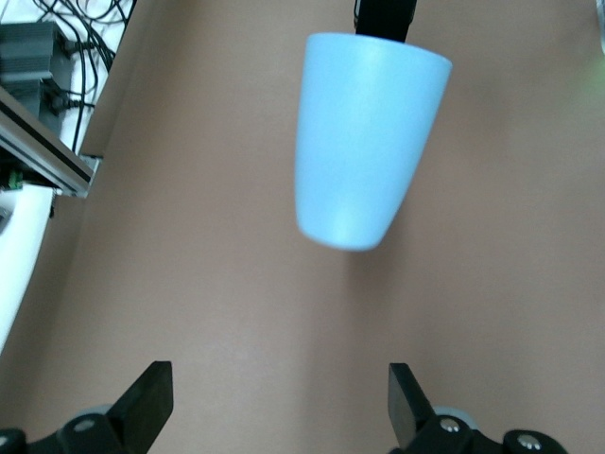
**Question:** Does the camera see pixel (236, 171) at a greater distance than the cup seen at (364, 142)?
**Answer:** yes

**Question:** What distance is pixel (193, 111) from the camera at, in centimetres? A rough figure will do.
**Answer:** about 63 centimetres

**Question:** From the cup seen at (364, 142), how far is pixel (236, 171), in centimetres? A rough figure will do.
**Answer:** about 38 centimetres

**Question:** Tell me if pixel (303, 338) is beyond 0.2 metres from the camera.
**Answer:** yes

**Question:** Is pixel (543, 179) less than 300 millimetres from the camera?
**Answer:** no

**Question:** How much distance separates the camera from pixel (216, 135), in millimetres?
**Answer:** about 617 millimetres

